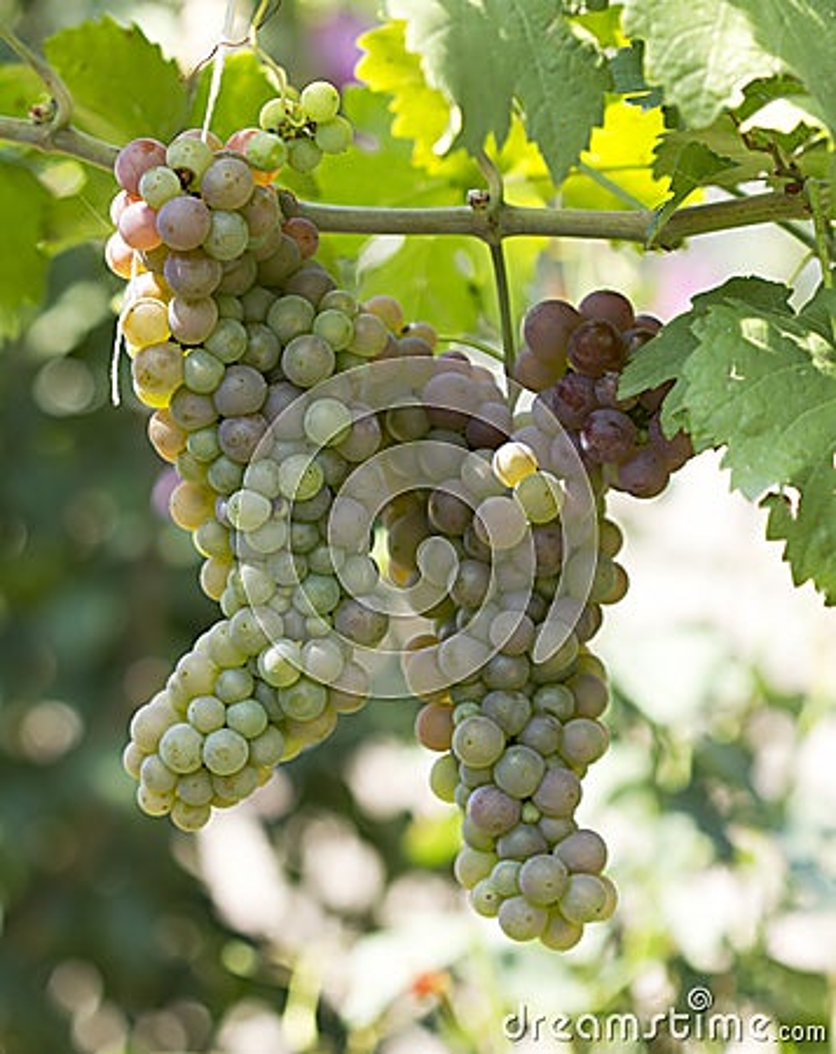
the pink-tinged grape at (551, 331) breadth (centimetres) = 1.6
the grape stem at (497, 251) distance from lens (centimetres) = 73.7
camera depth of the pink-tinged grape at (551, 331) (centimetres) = 71.7
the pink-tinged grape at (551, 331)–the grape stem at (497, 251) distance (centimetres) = 3.3
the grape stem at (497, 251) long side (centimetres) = 5.9
